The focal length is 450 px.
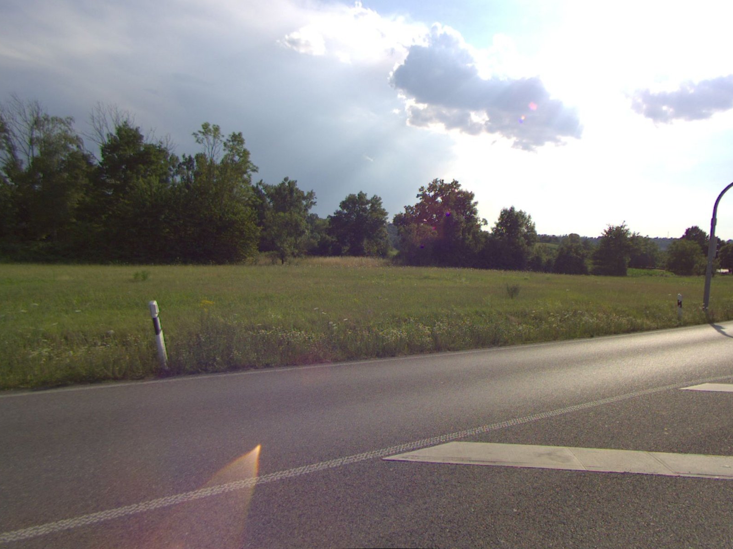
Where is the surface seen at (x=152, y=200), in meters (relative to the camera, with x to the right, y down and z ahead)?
(-19.01, -6.32, 41.52)

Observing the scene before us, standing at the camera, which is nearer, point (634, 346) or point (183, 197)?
point (634, 346)

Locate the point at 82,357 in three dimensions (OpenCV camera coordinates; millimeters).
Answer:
(-3904, 1097, 6462)

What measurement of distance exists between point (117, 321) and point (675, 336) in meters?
12.7

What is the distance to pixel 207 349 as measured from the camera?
7.56 metres

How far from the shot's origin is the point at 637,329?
12.7 meters

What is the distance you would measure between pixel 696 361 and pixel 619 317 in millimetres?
5781

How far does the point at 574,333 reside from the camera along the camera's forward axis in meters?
11.9

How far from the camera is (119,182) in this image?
43472 mm

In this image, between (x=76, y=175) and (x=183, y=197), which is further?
(x=76, y=175)

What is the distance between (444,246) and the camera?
60.9 m

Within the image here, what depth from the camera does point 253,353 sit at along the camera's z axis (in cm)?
764

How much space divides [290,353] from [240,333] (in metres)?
1.03

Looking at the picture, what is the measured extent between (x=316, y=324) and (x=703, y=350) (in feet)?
26.8

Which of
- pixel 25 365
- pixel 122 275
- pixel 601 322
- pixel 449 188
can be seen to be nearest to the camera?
pixel 25 365

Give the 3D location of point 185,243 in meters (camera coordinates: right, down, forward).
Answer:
(-17.68, -2.92, 45.48)

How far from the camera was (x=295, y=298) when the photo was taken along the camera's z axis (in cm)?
1260

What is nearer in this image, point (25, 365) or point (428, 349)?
point (25, 365)

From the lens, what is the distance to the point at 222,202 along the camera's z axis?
4850 centimetres

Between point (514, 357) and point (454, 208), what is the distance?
202 ft

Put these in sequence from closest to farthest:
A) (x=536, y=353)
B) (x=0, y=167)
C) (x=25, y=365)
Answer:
(x=25, y=365), (x=536, y=353), (x=0, y=167)

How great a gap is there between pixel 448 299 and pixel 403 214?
67.0m

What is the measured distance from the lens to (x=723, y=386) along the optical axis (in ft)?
20.0
